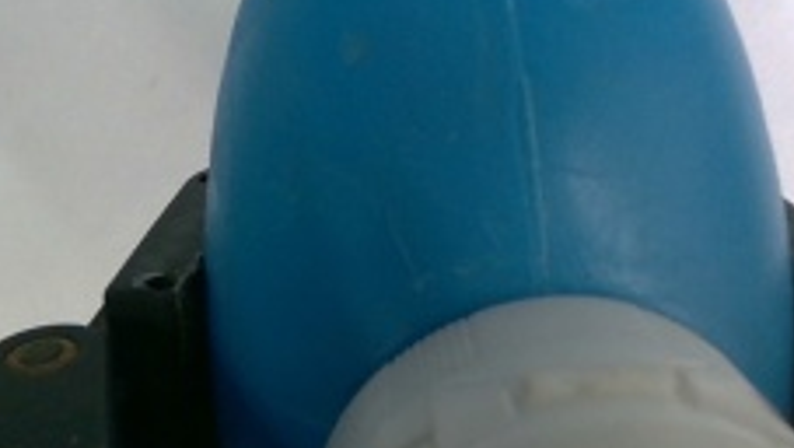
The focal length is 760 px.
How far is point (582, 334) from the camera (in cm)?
6.1
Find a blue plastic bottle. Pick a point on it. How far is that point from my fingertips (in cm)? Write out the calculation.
Where the fingertips would meet: pixel (457, 215), depth ≈ 11.2 cm
Blue plastic bottle: pixel (494, 145), depth ≈ 6.9 cm
Forward = object depth - fingertip depth = 6.9 - 11.2 = -4.3 cm
Right of the fingertips ≈ 0.0 cm
Down from the fingertips ≈ -0.9 cm
Straight-line distance = sqrt(forward^2 + right^2 + down^2) = sqrt((-4.3)^2 + 0.0^2 + (-0.9)^2) = 4.4 cm
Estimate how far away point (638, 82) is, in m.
0.073
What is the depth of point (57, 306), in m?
0.232
